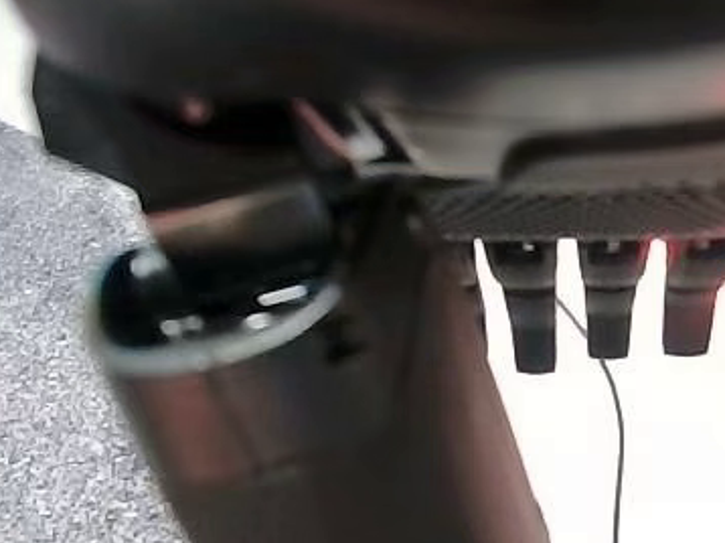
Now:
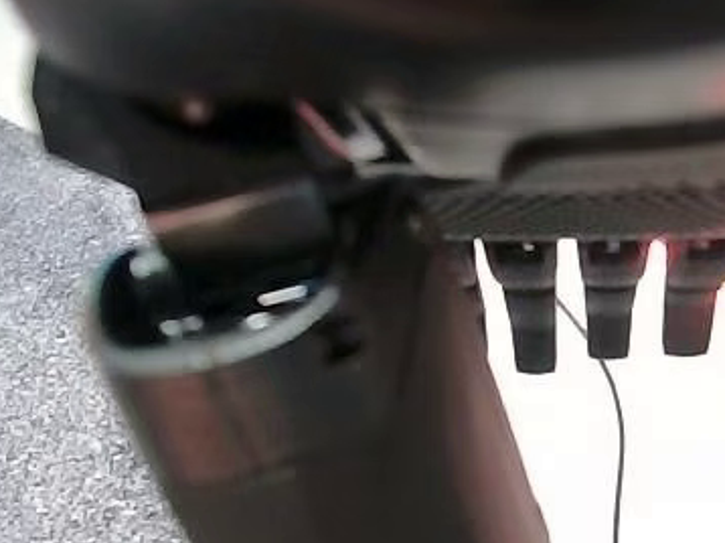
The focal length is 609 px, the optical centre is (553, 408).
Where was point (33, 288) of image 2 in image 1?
[34, 291]
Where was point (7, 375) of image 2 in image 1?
[8, 378]
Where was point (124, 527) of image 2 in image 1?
[126, 529]
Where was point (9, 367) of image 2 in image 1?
[10, 370]
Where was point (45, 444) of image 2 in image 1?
[47, 447]
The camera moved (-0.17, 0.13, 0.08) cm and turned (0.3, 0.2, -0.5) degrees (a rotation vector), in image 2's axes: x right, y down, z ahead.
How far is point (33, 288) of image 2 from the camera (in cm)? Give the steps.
Match in image 1: (34, 291)
Lens distortion: small
Corrected for the turn = (34, 291) rotated by (-0.3, -0.2, 0.5) degrees = (32, 289)
Parallax in x = 32 - 33 = -1 px, too small to triangulate
Estimated depth ≈ 53.8 cm
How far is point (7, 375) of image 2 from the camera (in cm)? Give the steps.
Match in image 1: (8, 378)
Lens distortion: small
Corrected for the turn = (8, 378) rotated by (-0.3, -0.2, 0.5) degrees = (5, 376)
Parallax in x = 5 - 7 = -2 px, too small to triangulate
Estimated depth ≈ 48.1 cm
